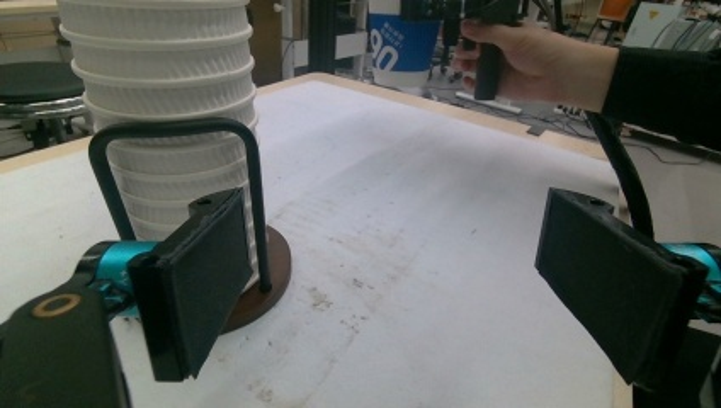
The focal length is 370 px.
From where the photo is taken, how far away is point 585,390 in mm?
207

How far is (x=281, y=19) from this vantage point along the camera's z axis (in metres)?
2.233

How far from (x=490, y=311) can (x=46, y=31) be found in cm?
199.6

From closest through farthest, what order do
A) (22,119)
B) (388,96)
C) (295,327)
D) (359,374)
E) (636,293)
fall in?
(636,293) < (359,374) < (295,327) < (388,96) < (22,119)

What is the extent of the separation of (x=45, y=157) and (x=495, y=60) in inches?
18.72

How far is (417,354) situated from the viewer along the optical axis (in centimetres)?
21.8

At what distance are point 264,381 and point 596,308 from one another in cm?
17.1

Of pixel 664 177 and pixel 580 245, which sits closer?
pixel 580 245

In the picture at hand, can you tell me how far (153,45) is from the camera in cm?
14.1

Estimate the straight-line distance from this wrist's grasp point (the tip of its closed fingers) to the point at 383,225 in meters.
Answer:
0.210

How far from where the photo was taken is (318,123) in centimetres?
51.1

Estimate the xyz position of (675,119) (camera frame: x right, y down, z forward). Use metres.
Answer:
(0.286, -0.076, 0.333)

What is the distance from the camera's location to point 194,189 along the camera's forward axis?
178 mm

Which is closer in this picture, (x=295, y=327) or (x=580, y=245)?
(x=580, y=245)

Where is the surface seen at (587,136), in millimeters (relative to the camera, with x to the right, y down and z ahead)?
(1446, -428, 2339)

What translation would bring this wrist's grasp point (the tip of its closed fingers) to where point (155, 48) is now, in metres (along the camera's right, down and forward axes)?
(-0.089, -0.067, 0.028)

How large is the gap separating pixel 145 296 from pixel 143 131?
109mm

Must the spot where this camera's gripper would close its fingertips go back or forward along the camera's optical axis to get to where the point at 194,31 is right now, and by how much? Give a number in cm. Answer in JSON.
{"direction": "forward", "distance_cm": 3.2}

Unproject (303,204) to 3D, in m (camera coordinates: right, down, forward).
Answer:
(-0.053, 0.001, 0.340)

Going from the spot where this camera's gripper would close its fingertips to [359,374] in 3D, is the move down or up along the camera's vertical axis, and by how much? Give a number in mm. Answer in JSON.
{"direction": "down", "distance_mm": 87}

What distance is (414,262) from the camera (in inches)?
11.24

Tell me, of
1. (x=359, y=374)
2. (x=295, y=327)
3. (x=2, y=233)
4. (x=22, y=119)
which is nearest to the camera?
(x=359, y=374)

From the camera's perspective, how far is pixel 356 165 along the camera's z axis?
16.23 inches

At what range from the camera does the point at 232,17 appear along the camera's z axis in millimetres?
157

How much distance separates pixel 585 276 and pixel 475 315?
0.175 m

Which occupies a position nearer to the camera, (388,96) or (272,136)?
(272,136)

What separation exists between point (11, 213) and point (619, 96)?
539mm
